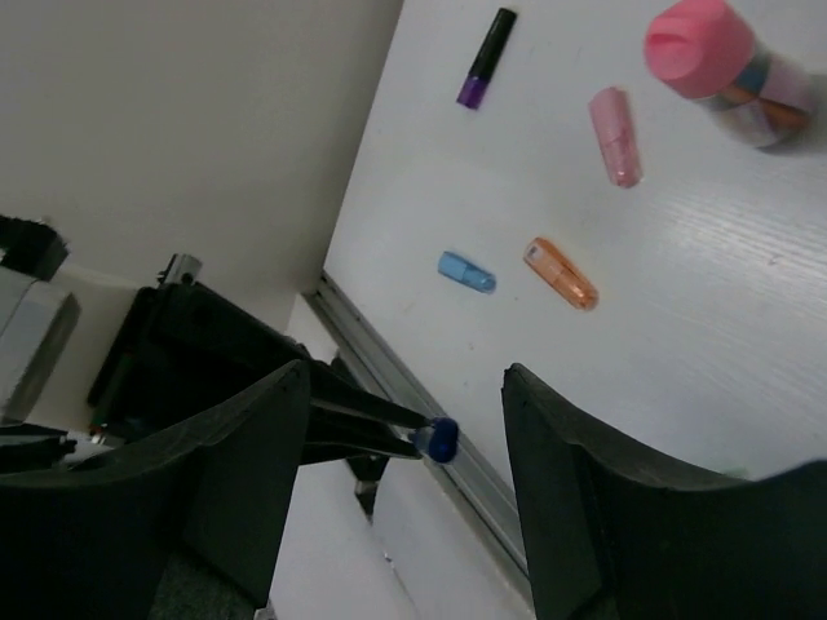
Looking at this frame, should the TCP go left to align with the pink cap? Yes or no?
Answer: no
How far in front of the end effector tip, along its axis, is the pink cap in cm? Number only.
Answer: 28.4
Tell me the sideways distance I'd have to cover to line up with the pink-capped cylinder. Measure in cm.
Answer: right by 15.2
